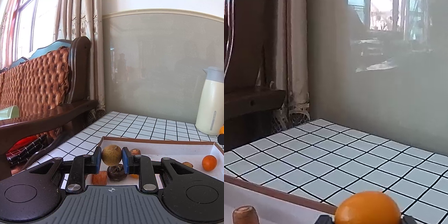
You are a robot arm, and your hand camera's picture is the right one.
[request] Judging by depth only, is the carrot-like chunk @ x=246, y=221 nearer to the viewer than the spot at pixel x=440, y=18?
(A) No
(B) Yes
[reply] B
[request] camera-to-spot at pixel x=349, y=116 minus camera-to-spot at pixel x=394, y=165?
(A) 11.6 in
(B) 8.2 in
[reply] B
[request] quick check: the spot at pixel x=432, y=115 or the spot at pixel x=267, y=60 closer to cam?
(A) the spot at pixel x=267, y=60
(B) the spot at pixel x=432, y=115
[reply] B
